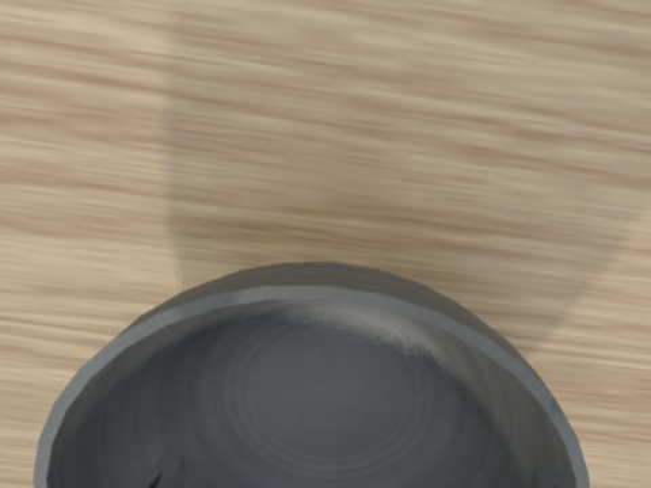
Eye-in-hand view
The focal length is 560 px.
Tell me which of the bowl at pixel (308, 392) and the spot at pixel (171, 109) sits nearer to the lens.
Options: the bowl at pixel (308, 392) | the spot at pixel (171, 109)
the spot at pixel (171, 109)
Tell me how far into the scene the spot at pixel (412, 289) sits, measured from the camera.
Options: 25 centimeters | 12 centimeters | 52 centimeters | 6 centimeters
12 centimeters
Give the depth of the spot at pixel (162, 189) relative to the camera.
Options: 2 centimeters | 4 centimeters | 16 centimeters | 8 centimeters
16 centimeters
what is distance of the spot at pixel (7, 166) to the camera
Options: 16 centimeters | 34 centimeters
16 centimeters
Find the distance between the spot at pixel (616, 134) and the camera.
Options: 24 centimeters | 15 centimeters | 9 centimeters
15 centimeters
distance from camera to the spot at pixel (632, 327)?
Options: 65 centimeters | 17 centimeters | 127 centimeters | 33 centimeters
17 centimeters
